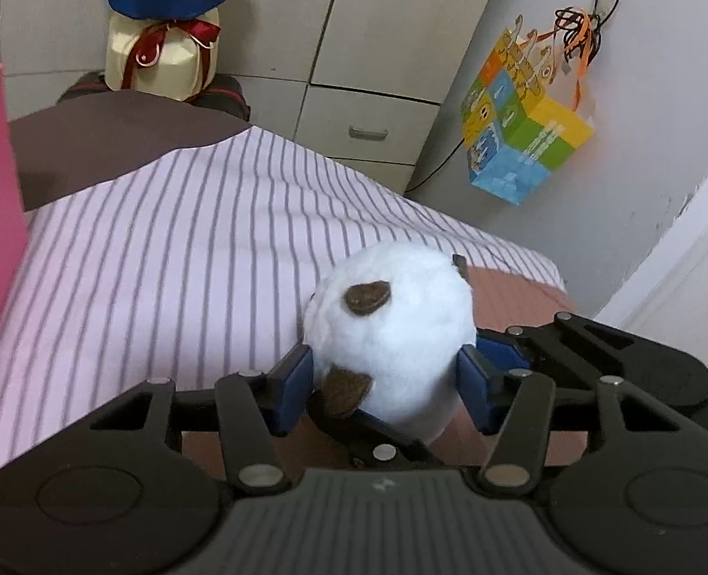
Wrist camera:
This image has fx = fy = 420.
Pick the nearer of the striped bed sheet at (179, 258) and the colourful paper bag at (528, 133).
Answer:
the striped bed sheet
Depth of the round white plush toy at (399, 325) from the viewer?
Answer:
about 139 mm
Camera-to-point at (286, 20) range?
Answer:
about 702 mm
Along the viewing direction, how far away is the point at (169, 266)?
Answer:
about 215 mm
